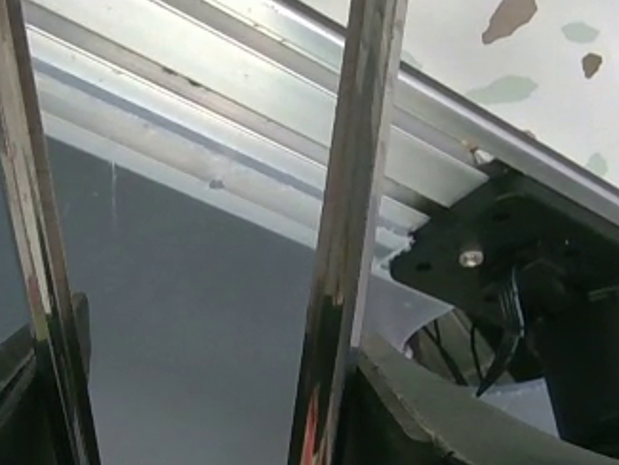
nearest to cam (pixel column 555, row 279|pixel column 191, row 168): pixel column 191, row 168
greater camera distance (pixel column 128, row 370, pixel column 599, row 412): pixel column 128, row 370
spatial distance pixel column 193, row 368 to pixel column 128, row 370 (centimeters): 3.5
